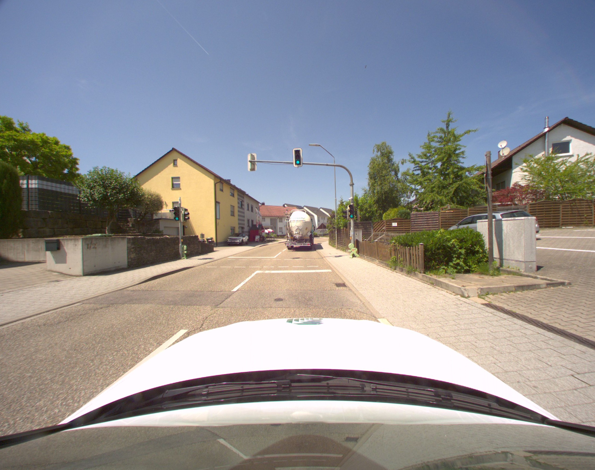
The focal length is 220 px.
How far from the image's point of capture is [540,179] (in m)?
15.7

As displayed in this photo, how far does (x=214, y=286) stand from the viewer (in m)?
6.72

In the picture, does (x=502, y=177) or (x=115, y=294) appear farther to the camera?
(x=502, y=177)

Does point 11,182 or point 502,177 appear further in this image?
point 502,177

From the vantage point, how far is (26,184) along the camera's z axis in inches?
433

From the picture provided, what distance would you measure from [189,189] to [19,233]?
49.5 feet

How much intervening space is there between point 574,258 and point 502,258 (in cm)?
199

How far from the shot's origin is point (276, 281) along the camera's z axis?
24.5 ft

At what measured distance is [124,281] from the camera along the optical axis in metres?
7.12

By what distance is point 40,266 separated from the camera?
26.8 feet

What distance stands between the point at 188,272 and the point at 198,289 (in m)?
3.49

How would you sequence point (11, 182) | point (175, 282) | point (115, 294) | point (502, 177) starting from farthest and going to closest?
point (502, 177), point (11, 182), point (175, 282), point (115, 294)

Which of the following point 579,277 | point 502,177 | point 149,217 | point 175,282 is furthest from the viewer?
point 502,177

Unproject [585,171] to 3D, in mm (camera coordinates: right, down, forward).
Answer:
(19179, -4134, 15060)

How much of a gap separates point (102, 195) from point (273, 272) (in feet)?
31.7

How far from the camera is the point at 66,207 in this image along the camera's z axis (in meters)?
12.3

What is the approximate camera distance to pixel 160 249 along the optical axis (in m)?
11.8

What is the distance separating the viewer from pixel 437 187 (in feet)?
71.8

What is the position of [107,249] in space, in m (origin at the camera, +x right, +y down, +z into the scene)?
(-7.43, 0.59, 8.53)

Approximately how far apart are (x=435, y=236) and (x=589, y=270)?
10.3 ft

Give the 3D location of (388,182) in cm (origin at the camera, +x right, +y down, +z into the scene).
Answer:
(860, -498, 2201)

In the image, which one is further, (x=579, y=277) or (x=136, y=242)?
(x=136, y=242)

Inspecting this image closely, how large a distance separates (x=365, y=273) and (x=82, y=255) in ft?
32.0
